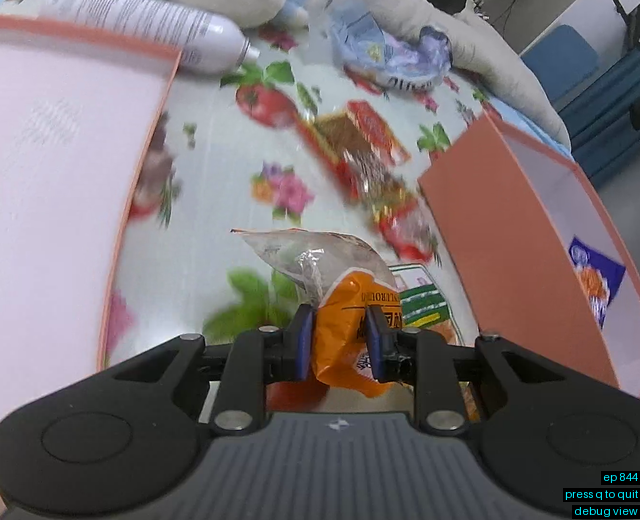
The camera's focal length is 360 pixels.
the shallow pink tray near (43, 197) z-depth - 185 mm
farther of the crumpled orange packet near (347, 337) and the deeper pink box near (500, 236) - The deeper pink box
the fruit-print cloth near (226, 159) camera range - 281 mm
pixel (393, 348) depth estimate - 108 mm
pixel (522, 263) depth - 289 mm
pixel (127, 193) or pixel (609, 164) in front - Pixel (127, 193)
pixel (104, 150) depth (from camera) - 224 mm
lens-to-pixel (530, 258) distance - 281 mm
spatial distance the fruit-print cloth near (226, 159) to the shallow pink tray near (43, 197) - 151 mm
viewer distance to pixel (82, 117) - 223 mm
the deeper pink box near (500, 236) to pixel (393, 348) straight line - 255 mm
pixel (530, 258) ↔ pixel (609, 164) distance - 2302 mm
